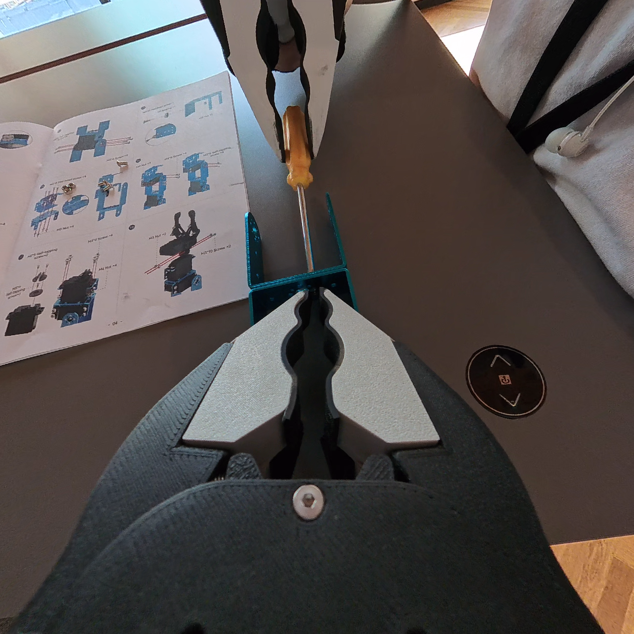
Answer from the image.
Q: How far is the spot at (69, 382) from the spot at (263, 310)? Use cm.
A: 13.4 centimetres
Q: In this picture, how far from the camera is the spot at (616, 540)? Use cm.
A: 93.5 centimetres
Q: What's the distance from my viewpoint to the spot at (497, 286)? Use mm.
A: 150 millimetres
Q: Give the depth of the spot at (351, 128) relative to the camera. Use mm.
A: 223 millimetres
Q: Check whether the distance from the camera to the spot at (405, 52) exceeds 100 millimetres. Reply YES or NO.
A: YES
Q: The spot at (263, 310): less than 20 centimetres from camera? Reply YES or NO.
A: YES
